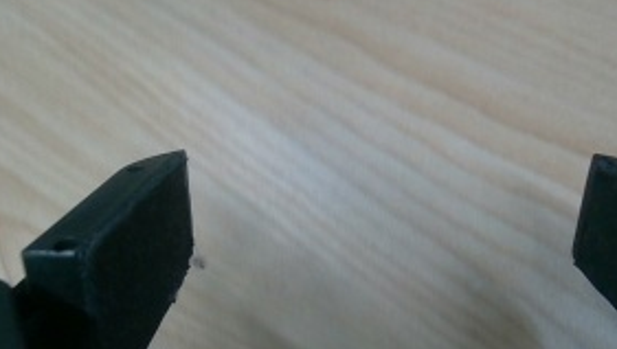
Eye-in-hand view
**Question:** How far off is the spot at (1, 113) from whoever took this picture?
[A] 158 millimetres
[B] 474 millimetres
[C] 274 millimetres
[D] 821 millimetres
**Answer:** [A]

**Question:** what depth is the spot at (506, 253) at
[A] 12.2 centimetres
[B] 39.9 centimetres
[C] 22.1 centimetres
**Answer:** [A]

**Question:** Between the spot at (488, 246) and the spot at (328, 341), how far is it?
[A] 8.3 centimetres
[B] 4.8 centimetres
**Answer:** [B]

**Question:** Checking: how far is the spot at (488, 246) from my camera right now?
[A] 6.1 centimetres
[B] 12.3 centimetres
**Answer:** [B]

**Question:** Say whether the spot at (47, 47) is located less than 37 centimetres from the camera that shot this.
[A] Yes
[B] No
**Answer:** [A]

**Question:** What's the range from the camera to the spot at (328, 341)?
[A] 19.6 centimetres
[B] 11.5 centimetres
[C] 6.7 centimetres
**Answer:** [B]

